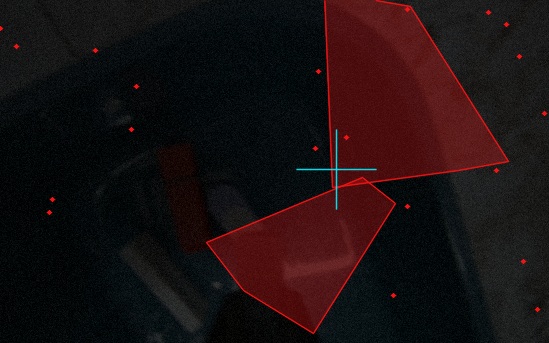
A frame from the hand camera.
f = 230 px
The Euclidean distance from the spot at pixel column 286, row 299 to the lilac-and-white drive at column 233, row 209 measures 4.9 centimeters.
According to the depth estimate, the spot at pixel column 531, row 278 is 15.4 centimeters from the camera.
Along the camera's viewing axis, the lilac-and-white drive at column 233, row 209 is 11.8 centimeters out.
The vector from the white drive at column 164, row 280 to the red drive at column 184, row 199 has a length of 4.2 centimeters.
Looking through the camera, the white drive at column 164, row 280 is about 11.6 centimeters away.
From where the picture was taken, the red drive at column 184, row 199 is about 11.5 centimeters away.
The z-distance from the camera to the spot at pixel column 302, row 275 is 13.4 centimeters.
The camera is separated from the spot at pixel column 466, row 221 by 14.3 centimeters.
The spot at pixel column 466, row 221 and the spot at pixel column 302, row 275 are 10.4 centimeters apart.
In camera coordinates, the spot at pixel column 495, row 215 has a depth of 14.4 centimeters.
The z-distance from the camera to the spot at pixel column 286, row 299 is 8.6 centimeters.
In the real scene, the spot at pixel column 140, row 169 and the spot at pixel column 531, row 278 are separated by 24.7 centimeters, point to point.
